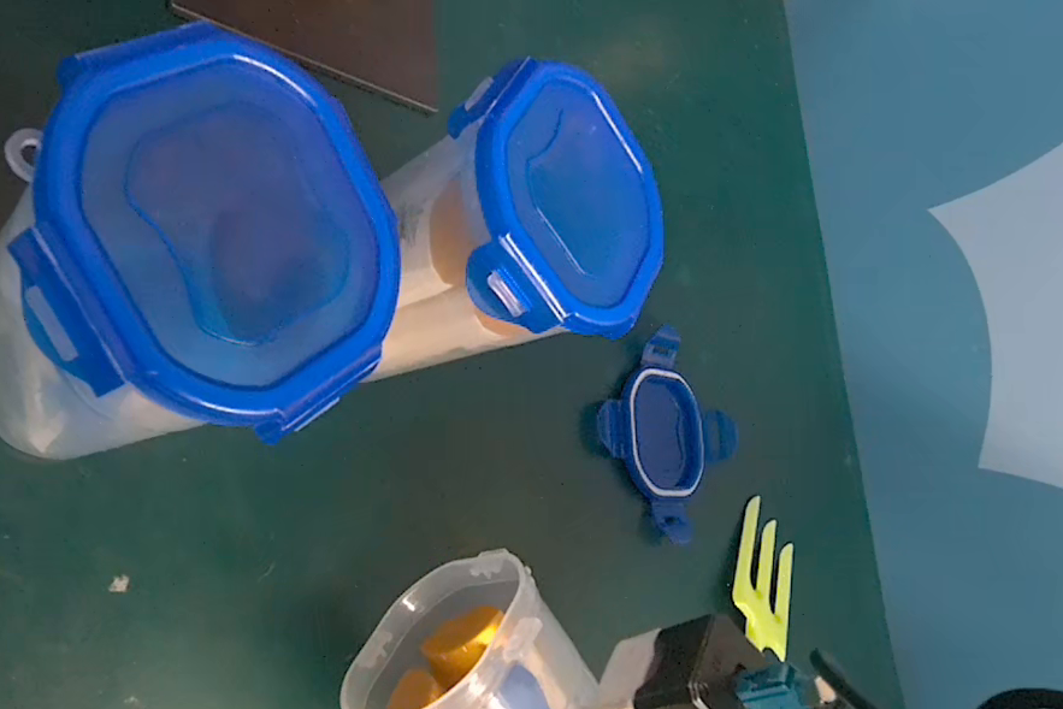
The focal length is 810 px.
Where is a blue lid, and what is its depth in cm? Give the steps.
Position in the image: (210, 248)
Opposite edges: (33, 176), (396, 277)
Size in pixels = sqrt((396 - 33)^2 + (277 - 176)^2) = 377 px
True size: about 8.3 cm
Depth = focal length * true size / size in pixels = 810 * 8.3 / 377 = 17.8 cm
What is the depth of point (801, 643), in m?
0.591
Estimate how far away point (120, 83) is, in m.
0.169
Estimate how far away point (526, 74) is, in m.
0.254
